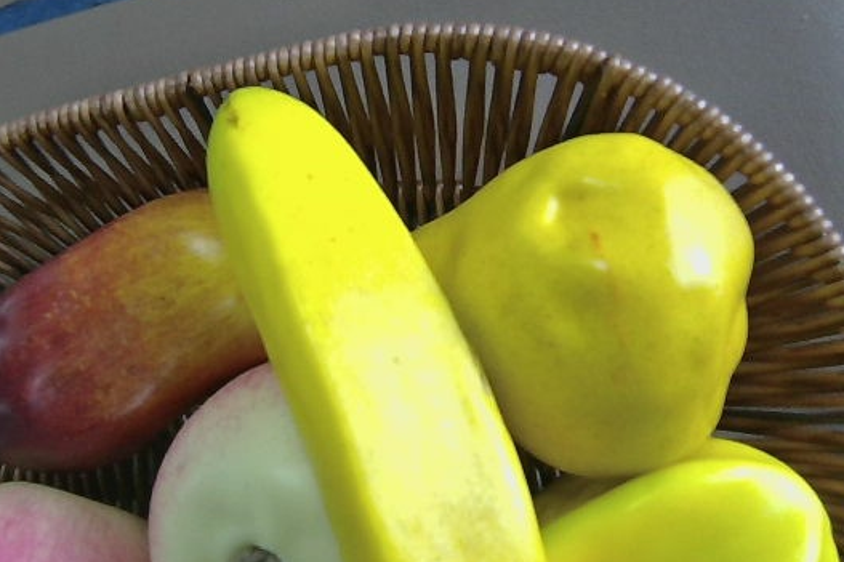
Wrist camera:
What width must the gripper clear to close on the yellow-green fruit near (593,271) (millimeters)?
roughly 61 mm
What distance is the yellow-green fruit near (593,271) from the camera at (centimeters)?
Roughly 13.9 cm from the viewpoint.
